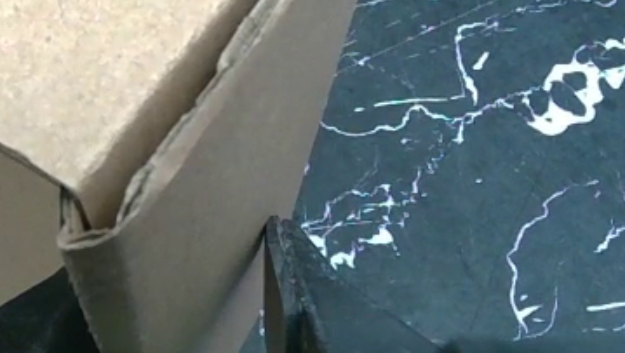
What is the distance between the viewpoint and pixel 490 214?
273mm

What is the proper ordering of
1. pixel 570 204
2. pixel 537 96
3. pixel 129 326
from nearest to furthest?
pixel 129 326 < pixel 570 204 < pixel 537 96

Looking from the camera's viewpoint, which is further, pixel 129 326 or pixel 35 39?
pixel 129 326

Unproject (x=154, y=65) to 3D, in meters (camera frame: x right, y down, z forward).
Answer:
(-0.014, -0.010, 0.066)

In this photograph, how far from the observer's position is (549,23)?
32.0cm

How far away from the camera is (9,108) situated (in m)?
0.062

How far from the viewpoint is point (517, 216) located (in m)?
0.274

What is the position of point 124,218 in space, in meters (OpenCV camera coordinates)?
(-0.018, 0.004, 0.070)

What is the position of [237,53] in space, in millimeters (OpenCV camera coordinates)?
(-8, -12, 75)

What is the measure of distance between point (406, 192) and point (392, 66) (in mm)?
55

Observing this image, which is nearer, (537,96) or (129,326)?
(129,326)

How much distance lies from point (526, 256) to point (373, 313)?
18.4cm

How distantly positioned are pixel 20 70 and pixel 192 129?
0.058ft

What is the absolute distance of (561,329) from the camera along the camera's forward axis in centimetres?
25.6

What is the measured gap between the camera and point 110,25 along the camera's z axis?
0.067m

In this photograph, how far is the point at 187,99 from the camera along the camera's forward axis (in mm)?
73

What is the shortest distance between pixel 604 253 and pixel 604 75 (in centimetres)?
7.9

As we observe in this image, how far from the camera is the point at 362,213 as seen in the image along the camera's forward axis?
0.265 meters

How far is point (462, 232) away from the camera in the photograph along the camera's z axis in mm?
268

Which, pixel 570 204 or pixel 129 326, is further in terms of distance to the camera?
pixel 570 204

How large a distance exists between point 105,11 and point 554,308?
22.4cm

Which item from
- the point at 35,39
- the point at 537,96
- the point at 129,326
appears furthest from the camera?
the point at 537,96

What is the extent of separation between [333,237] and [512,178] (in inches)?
2.82
